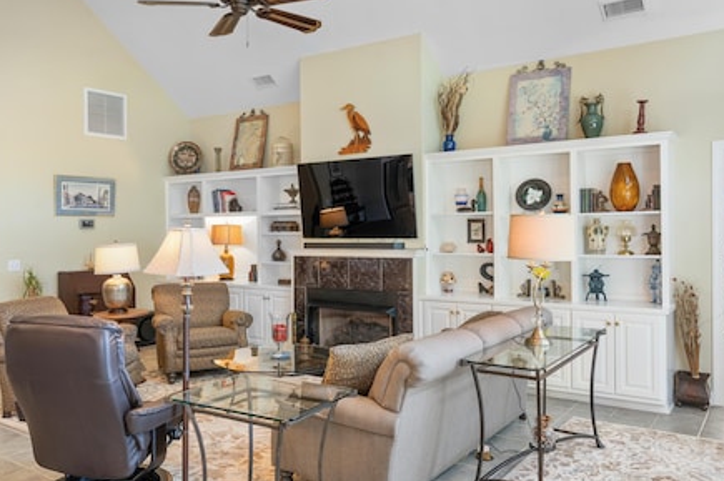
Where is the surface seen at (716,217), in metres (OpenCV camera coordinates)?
(3.04, -0.20, 5.29)

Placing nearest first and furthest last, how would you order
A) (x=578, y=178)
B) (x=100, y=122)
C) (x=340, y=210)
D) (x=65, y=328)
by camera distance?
(x=65, y=328) → (x=578, y=178) → (x=340, y=210) → (x=100, y=122)

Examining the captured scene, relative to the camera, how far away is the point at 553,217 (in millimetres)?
4105

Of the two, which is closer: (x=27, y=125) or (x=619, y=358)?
(x=619, y=358)

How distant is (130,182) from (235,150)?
149cm

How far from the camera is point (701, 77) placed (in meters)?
5.33

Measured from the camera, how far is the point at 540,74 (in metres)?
6.04

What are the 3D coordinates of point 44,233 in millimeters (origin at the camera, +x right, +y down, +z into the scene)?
(-3858, -82, 7464)

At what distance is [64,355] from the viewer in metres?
3.01

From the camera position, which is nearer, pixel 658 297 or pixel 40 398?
pixel 40 398

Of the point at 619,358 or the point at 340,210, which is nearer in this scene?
the point at 619,358

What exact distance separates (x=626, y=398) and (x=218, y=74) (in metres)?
6.00

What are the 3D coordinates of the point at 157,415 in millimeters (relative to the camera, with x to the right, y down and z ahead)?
(-1051, 896, 3176)

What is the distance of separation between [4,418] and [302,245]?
143 inches

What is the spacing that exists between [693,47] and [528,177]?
1787mm

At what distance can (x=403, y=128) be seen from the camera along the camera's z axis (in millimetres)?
6381

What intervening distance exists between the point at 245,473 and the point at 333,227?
11.2 ft

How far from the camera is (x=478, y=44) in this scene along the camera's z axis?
6185 millimetres

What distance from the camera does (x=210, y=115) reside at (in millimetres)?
8773

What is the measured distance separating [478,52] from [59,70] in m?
5.09

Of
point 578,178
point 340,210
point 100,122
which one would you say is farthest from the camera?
point 100,122

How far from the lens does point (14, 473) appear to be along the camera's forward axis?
3912 mm

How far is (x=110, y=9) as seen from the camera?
7590 millimetres
